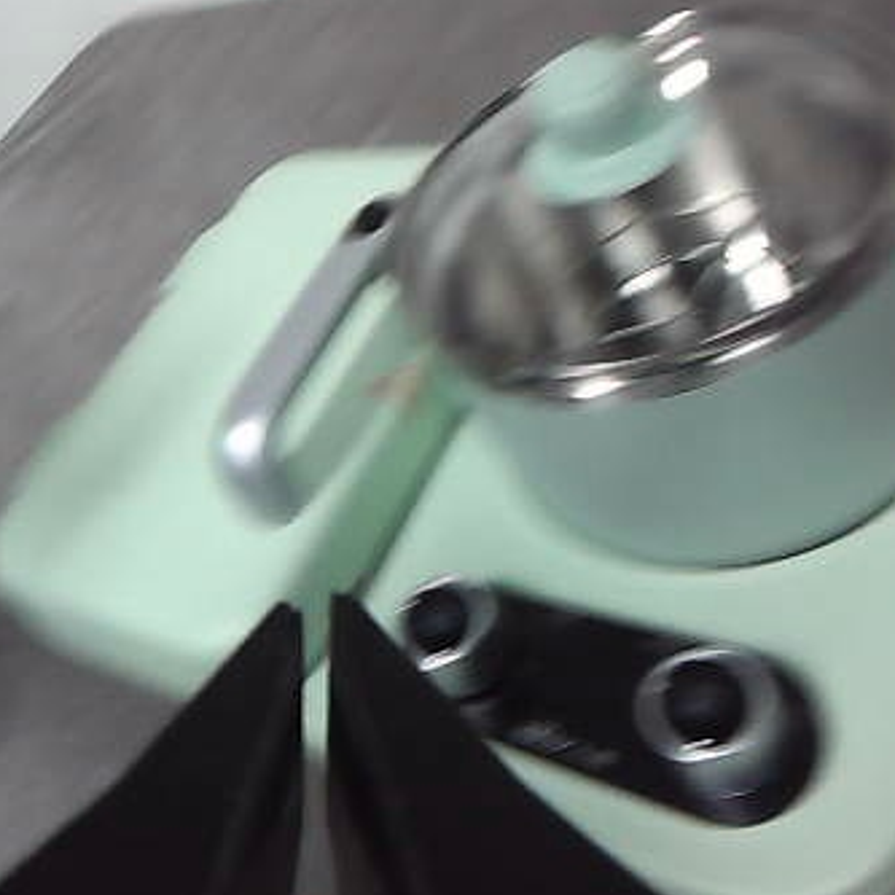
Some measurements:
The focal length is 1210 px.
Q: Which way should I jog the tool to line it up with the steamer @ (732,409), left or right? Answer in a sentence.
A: From the hand's current position, the steamer @ (732,409) is to the right.
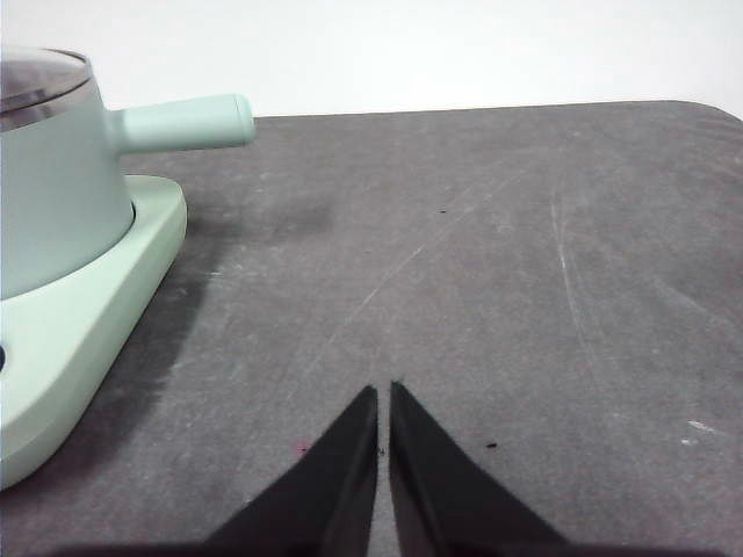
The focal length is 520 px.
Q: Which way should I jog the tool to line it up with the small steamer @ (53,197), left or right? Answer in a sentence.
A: From the hand's current position, the small steamer @ (53,197) is to the left.
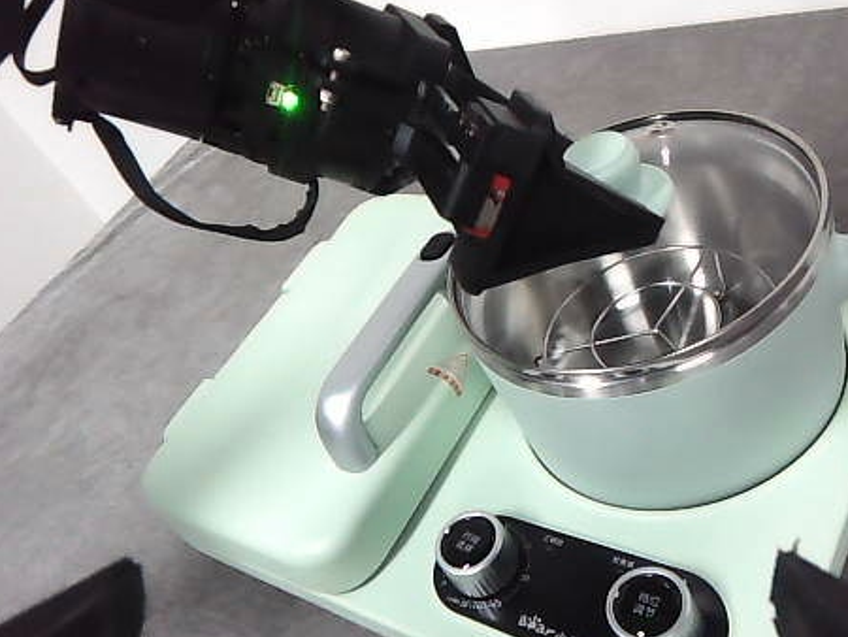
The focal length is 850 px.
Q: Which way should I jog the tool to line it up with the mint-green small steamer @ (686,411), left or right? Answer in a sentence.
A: From the hand's current position, the mint-green small steamer @ (686,411) is to the right.
